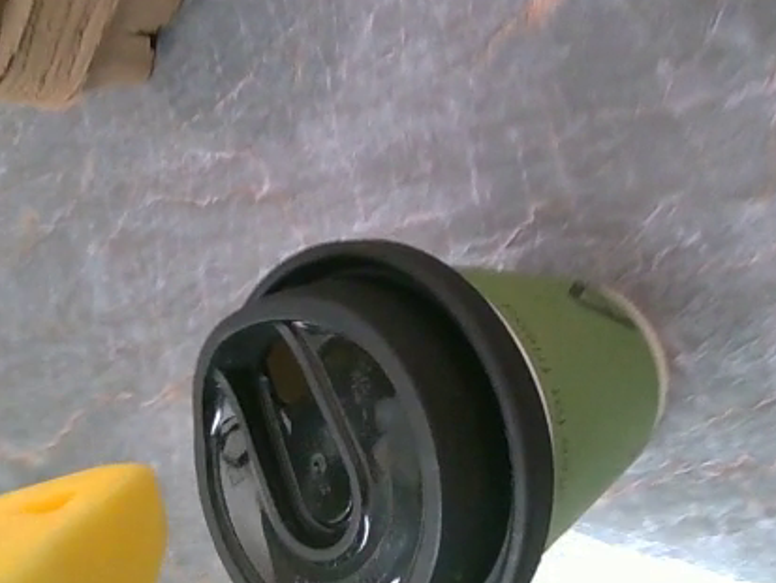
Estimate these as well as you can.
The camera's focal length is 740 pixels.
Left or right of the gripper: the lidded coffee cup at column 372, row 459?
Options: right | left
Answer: left
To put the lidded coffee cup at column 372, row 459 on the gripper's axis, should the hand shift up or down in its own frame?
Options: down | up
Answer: down
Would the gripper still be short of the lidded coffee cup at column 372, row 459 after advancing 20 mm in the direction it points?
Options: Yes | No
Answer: Yes
